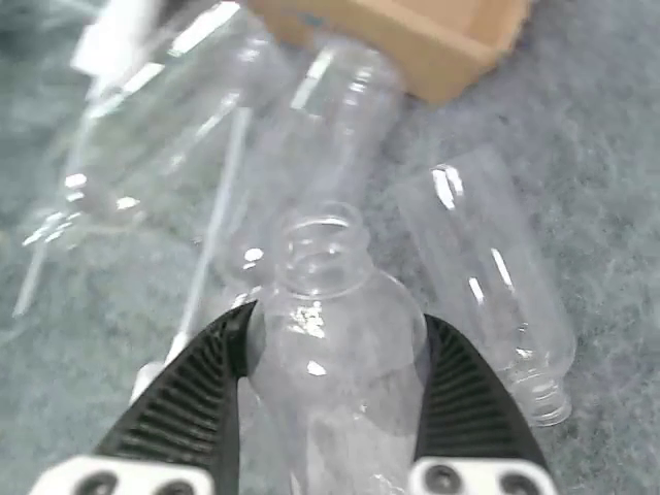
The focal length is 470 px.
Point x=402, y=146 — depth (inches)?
The depth is 7.8in.
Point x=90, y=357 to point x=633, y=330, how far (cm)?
About 23.2cm.
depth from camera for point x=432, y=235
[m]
Point x=432, y=235 sits about 0.199m away.
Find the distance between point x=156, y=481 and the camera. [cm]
Roughly 7.2cm.
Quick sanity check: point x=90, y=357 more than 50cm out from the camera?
no
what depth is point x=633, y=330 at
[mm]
Approximately 203mm.
